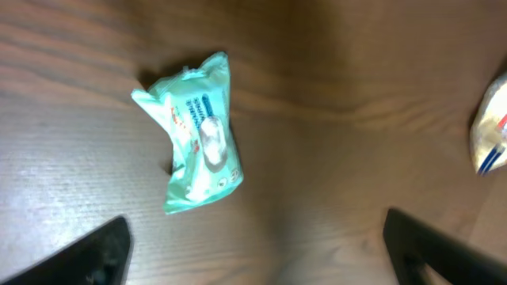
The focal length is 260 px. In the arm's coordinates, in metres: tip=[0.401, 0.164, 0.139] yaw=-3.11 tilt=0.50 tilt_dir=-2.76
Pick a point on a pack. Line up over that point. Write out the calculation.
Pack: pixel (199, 134)
Going straight down, the gripper lands at: (181, 150)
Gap right in the image ≈ 0.012 m
Gap up in the image ≈ 0.013 m
Image right, in the arm's axes = (cos(yaw), sin(yaw)) = (cos(-3.11), sin(-3.11)) = (-1.000, -0.032)
Image up, in the arm's axes = (-sin(yaw), cos(yaw)) = (0.032, -1.000)
Move = gap right × image right + gap up × image up = 0.012 × (-1.000, -0.032) + 0.013 × (0.032, -1.000) = (-0.012, -0.013) m
Target = tip + move = (0.401, 0.164) + (-0.012, -0.013) = (0.389, 0.151) m
Distance to move = √((-0.012)² + (-0.013)²) = 0.018 m
Lined up before the move (within 0.02 m)? 0.018 < 0.02, so yes
